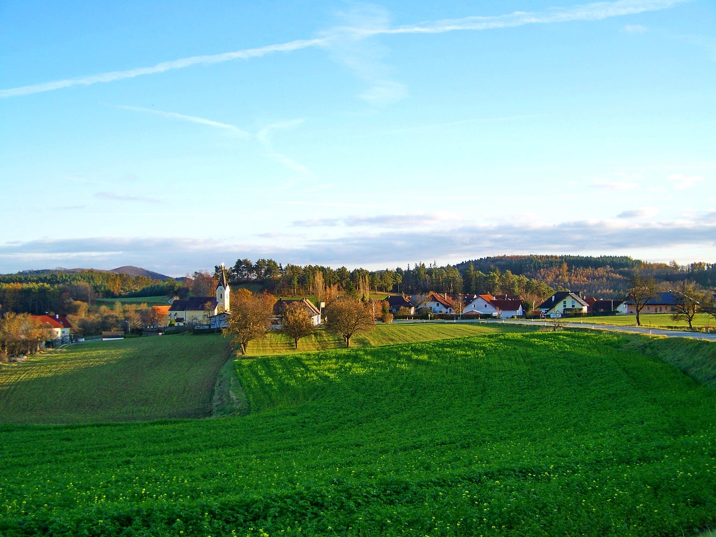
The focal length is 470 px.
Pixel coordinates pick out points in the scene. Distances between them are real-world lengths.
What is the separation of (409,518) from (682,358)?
2796cm

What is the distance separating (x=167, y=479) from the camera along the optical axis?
1587 cm

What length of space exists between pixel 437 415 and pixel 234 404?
619 inches

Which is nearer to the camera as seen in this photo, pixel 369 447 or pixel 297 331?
pixel 369 447

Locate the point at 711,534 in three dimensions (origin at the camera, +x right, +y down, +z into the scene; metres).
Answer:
(8.39, 6.32, 11.26)

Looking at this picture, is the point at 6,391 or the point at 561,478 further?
the point at 6,391

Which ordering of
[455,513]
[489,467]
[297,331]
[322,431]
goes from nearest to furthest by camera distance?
[455,513] < [489,467] < [322,431] < [297,331]

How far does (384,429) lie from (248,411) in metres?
12.5

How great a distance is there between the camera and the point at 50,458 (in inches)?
805

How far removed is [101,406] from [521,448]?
1261 inches

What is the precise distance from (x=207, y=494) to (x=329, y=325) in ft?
153

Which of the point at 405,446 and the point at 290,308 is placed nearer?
the point at 405,446

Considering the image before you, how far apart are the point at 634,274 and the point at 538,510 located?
207 ft

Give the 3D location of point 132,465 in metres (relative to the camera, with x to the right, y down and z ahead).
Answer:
(-8.82, 7.72, 18.56)

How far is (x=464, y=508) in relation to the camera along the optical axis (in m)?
12.9

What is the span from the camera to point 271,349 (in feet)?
191

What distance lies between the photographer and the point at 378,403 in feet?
97.3

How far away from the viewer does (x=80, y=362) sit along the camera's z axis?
5562 cm

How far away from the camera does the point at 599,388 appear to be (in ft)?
93.6

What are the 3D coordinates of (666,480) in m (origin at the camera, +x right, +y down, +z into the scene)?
(9.06, 6.22, 13.92)

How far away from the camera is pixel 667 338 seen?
36656 millimetres

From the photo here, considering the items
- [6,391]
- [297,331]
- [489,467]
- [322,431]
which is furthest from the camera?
[297,331]

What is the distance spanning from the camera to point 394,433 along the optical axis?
22.6 m
